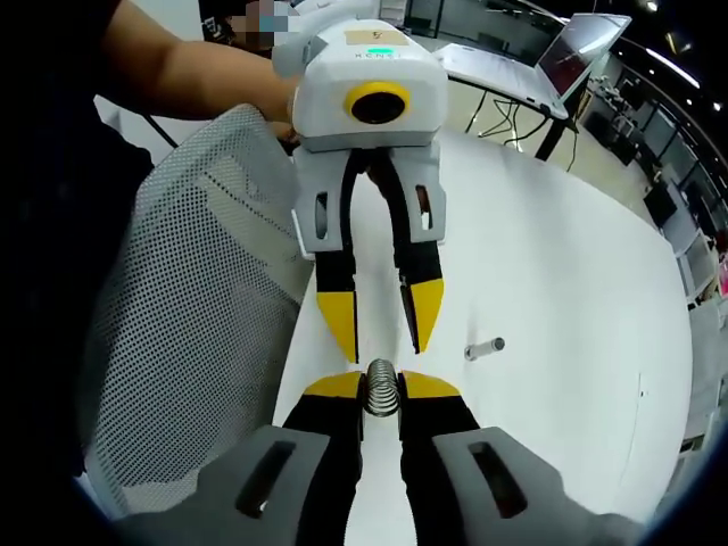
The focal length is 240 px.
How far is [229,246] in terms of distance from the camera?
0.190 m

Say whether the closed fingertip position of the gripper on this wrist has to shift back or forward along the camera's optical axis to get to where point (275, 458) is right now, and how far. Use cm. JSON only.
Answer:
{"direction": "back", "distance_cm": 7.9}

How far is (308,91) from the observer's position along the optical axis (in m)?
0.074

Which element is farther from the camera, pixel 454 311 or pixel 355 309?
pixel 454 311

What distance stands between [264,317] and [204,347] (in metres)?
0.081

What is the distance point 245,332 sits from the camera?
0.690ft

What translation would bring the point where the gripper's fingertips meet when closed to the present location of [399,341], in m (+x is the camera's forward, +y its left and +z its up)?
(0.101, -0.021, -0.008)

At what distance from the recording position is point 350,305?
0.133 meters

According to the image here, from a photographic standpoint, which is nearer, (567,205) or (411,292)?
(411,292)

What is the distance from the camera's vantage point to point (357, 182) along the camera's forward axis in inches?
12.68

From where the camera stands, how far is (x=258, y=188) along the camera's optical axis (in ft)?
0.686

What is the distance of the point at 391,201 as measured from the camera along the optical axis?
0.464 feet

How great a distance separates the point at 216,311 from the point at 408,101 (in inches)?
8.29

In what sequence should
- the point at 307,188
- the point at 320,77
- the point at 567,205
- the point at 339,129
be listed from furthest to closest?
the point at 567,205 > the point at 307,188 > the point at 339,129 > the point at 320,77

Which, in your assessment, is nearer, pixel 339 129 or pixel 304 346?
pixel 339 129

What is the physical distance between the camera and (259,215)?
0.221 m

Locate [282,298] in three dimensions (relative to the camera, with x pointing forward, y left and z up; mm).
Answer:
(261, 104, -32)

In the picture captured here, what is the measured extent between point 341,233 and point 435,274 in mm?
57

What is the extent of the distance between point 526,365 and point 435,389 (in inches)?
7.91

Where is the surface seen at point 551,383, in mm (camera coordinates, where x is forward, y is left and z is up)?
(202, -207, -133)

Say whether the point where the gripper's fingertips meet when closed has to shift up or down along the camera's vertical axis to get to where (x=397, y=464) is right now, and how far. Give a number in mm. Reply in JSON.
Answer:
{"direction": "down", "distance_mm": 118}

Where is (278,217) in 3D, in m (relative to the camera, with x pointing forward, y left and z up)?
(0.244, 0.104, 0.057)

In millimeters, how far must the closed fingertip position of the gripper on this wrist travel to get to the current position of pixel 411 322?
39

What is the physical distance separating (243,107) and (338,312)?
0.632 feet

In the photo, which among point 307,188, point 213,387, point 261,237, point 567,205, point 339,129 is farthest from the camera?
point 567,205

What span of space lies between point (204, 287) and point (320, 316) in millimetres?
117

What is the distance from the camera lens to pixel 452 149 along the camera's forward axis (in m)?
0.374
